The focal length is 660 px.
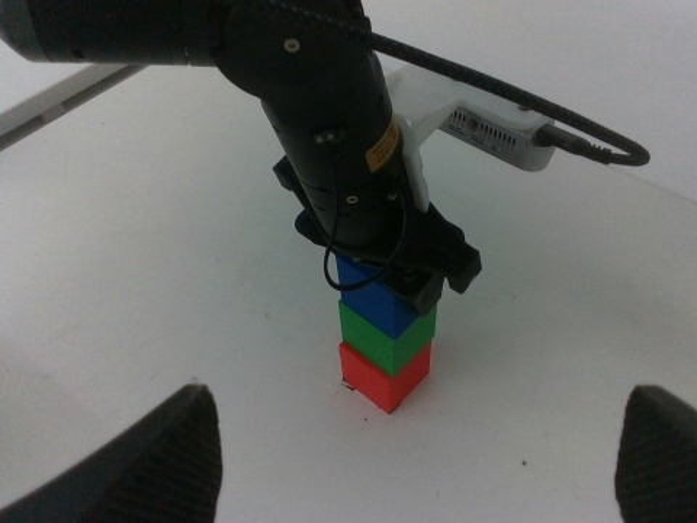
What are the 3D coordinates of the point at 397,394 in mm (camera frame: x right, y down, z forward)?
(37, 101, 500)

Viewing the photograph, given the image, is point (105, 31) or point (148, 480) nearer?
point (148, 480)

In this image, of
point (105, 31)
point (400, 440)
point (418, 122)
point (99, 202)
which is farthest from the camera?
point (99, 202)

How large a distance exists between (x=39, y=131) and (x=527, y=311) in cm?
56.1

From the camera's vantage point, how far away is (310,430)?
1.652 ft

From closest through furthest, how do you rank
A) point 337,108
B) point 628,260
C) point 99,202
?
point 337,108 < point 628,260 < point 99,202

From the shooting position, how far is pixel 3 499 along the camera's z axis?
486 millimetres

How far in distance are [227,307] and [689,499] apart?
0.512 meters

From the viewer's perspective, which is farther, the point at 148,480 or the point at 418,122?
the point at 418,122

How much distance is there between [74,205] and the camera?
2.199ft

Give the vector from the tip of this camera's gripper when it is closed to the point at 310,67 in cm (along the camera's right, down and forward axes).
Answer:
(-2.7, -10.2, 12.3)

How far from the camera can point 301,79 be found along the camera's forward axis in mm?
244

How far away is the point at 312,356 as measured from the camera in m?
0.544

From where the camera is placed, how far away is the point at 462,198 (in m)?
0.660

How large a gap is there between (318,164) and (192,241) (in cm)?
36.5

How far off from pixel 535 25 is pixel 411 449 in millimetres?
428

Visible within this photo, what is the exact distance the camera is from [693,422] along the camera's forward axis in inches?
3.82

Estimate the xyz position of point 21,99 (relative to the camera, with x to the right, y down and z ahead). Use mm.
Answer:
(-374, -186, 778)

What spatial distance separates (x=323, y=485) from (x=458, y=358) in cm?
14.9

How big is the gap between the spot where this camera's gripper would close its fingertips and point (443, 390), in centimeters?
41.2

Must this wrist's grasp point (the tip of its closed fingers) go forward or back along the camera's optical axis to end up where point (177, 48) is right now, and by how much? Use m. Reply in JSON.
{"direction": "forward", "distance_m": 0.113}

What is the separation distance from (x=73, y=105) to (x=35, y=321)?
34.5cm

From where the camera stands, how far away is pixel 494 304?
1.884 ft

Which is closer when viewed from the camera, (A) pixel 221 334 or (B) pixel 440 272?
(B) pixel 440 272

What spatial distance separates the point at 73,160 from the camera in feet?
2.341

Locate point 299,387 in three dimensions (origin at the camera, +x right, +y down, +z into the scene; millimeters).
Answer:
(-39, 100, 528)

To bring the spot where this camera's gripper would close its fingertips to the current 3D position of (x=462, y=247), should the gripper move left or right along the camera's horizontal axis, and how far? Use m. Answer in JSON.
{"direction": "right", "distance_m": 0.047}
